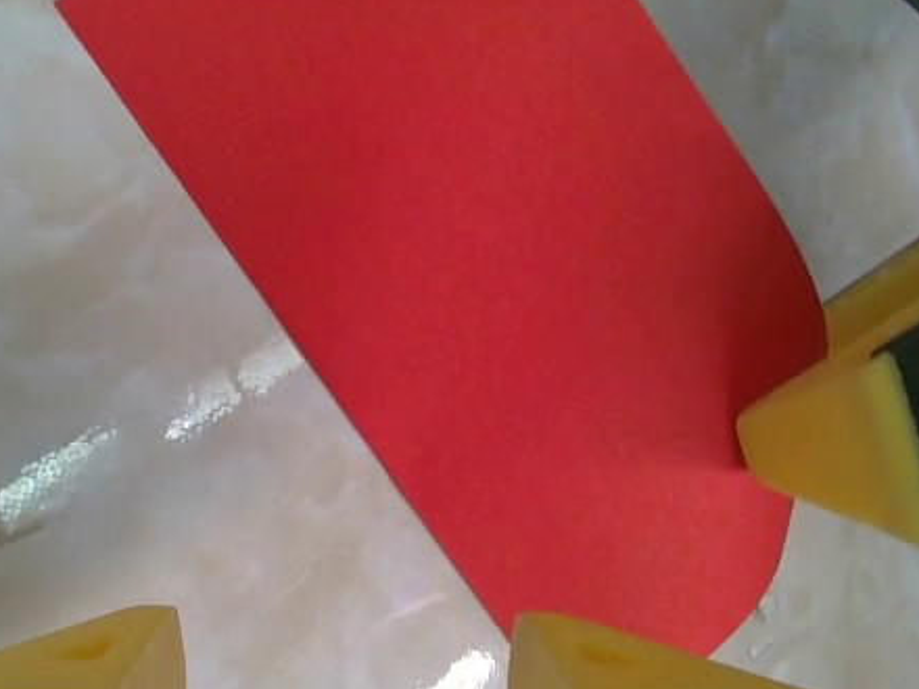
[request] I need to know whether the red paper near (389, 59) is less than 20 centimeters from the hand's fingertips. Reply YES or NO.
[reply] YES
